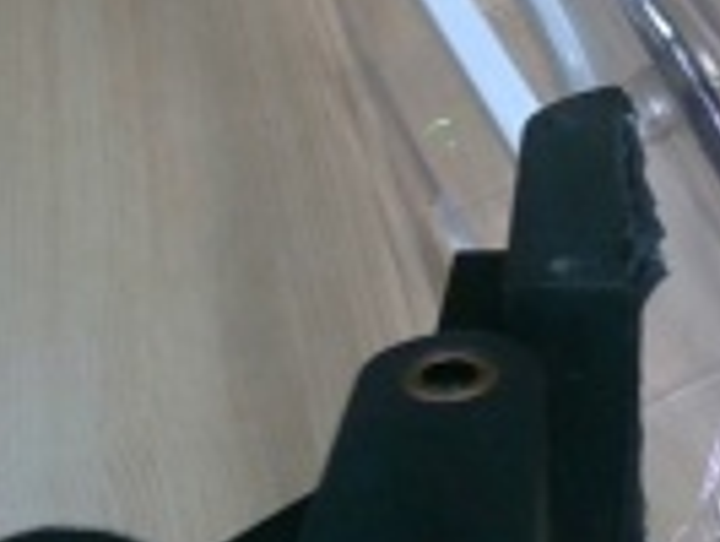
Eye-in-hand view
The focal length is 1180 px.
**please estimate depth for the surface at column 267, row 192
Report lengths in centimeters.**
26.7cm

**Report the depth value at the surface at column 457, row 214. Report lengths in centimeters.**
24.7cm

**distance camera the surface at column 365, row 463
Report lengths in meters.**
0.067m

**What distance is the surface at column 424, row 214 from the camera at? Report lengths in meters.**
0.254m

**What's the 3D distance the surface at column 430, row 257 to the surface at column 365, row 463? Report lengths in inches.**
7.3in

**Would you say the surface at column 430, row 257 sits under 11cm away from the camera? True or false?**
False

